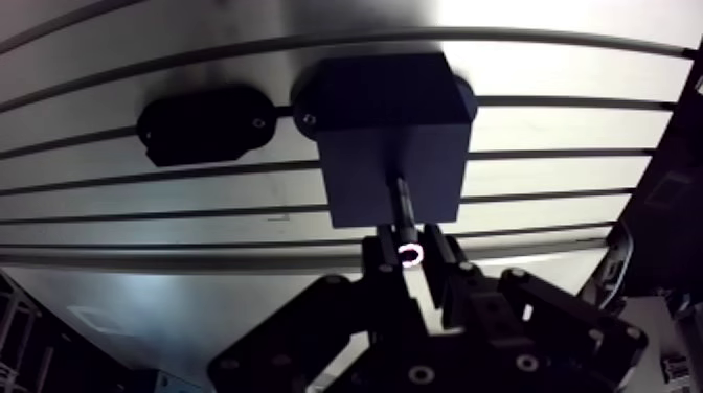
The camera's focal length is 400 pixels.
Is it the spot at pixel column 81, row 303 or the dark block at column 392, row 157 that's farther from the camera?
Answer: The spot at pixel column 81, row 303.
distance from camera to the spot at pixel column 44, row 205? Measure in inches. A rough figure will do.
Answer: Approximately 14 inches.
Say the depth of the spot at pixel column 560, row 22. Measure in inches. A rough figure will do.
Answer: Approximately 8 inches.
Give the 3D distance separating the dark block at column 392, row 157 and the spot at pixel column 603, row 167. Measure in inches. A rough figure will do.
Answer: Approximately 9 inches.
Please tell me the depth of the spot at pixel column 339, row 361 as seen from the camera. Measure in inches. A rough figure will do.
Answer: Approximately 22 inches.
